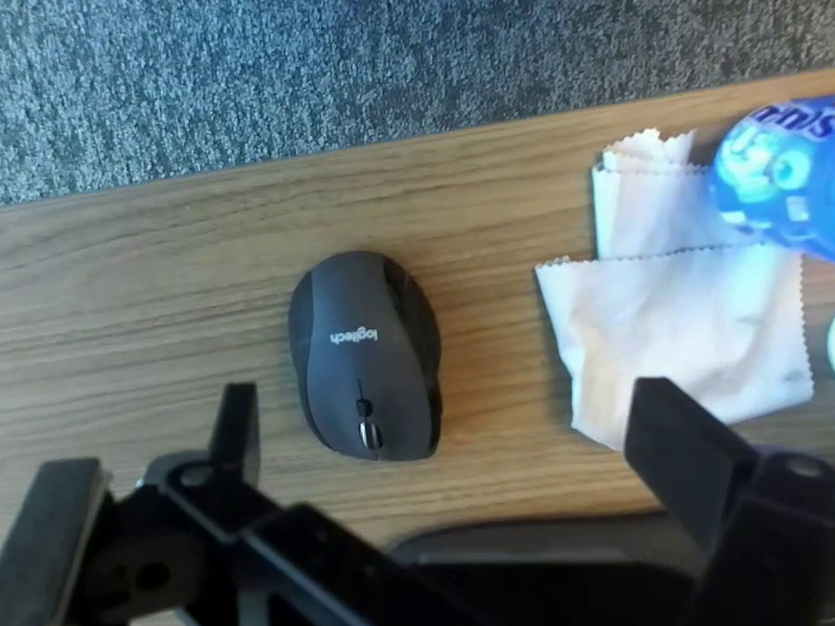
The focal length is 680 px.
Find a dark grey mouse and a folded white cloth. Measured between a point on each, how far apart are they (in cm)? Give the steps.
Dark grey mouse: at (365, 359), depth: about 28.8 cm
Folded white cloth: at (688, 325), depth: about 29.4 cm
Gap across the image: about 14.0 cm
Depth gap = 29.4 - 28.8 = 0.6 cm
Distance = sqrt(gap across the image^2 + depth gap^2) = sqrt(14.0^2 + 0.6^2) = 14.0 cm
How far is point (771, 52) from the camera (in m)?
0.894
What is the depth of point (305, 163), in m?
0.308
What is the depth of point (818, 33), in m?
0.879
